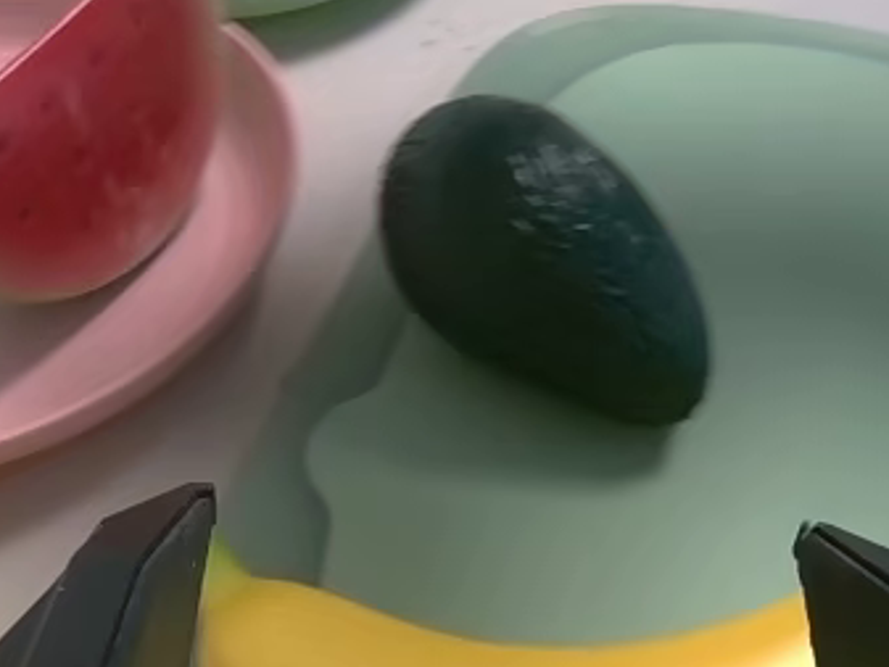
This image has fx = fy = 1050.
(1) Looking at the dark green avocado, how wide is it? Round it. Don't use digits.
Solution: five centimetres
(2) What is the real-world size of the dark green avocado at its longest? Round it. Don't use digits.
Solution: nine centimetres
